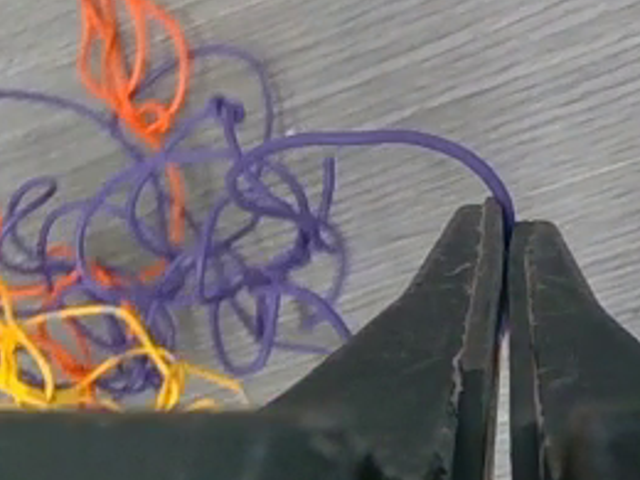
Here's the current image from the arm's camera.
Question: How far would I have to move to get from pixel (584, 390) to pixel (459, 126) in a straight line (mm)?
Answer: 204

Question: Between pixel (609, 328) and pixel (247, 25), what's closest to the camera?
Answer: pixel (609, 328)

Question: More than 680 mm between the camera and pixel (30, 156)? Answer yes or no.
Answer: No.

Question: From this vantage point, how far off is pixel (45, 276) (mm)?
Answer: 330

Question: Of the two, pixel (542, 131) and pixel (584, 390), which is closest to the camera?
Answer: pixel (584, 390)

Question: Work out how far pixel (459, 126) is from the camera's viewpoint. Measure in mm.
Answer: 284

